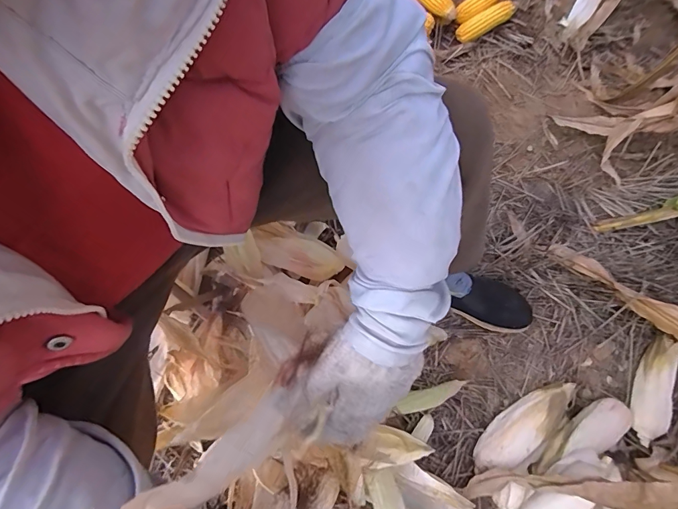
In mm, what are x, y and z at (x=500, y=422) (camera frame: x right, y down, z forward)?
(300, 311, 749)

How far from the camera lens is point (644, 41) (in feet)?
3.55

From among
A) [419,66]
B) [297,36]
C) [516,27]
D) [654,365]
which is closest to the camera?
[297,36]

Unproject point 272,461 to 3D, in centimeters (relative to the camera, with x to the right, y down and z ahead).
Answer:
(-10.3, 31.8, 63.4)

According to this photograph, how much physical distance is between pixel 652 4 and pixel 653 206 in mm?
633

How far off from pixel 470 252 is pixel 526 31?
0.77 metres

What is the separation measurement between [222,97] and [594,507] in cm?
82.3

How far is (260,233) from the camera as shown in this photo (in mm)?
783

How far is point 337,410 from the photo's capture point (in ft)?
1.22

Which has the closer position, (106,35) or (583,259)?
(106,35)

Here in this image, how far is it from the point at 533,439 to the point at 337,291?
438 mm

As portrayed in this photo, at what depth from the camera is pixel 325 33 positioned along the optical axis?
26.5 cm

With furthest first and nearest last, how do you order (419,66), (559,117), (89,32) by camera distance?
(559,117), (419,66), (89,32)

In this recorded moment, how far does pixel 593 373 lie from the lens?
0.76 meters

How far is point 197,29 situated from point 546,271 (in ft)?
2.64

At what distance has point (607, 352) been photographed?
2.508ft

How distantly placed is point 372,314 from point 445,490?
45.9cm

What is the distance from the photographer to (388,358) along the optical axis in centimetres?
33.9

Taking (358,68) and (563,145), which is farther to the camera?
(563,145)

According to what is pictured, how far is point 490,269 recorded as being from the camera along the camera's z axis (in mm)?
818

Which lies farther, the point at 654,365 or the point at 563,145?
the point at 563,145

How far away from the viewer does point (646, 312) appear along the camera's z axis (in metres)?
0.69

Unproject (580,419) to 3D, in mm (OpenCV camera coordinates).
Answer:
(428, 290, 710)
